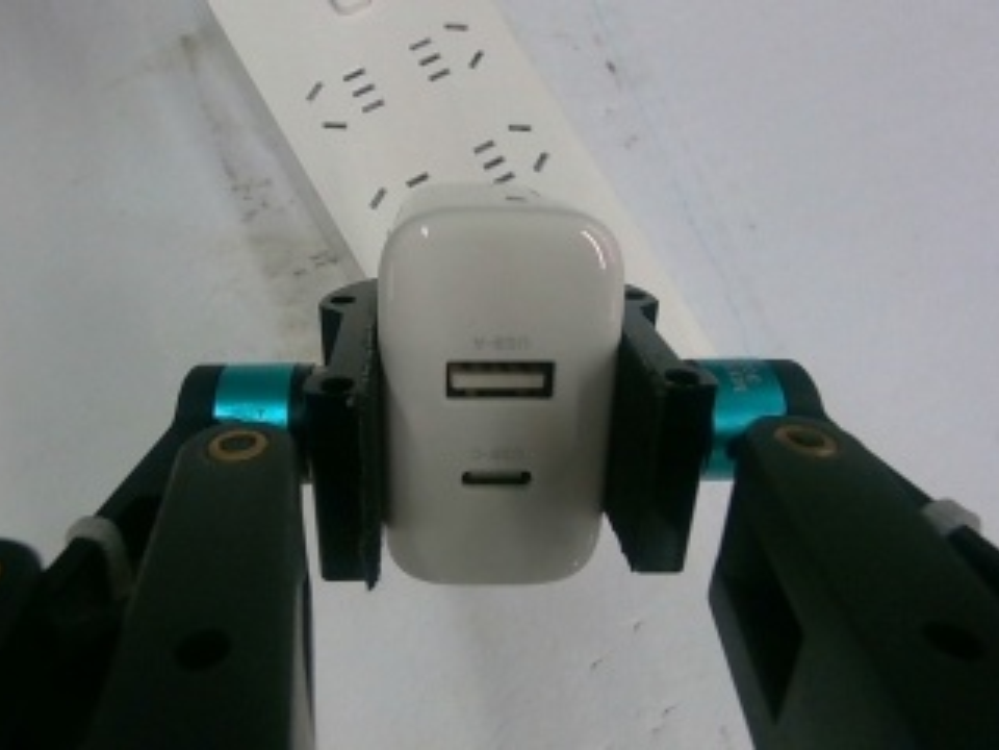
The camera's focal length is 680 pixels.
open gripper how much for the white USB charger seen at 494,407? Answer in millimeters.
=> 31 mm.
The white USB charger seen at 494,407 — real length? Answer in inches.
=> 2.1 in.
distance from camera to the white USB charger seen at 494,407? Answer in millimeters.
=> 93 mm.
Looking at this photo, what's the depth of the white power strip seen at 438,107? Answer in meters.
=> 0.224 m.
